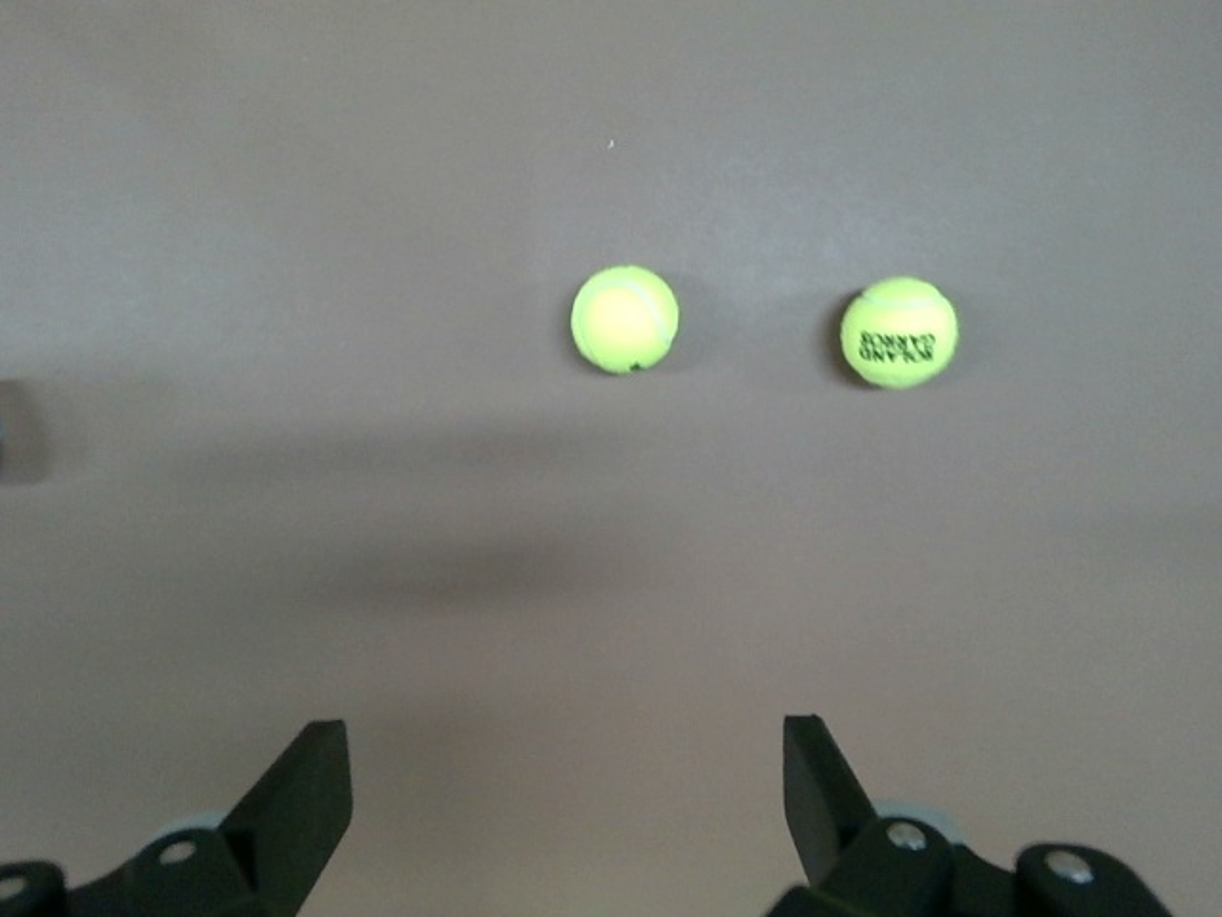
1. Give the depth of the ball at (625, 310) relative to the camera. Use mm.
approx. 440 mm
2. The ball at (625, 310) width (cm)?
approx. 6.5 cm
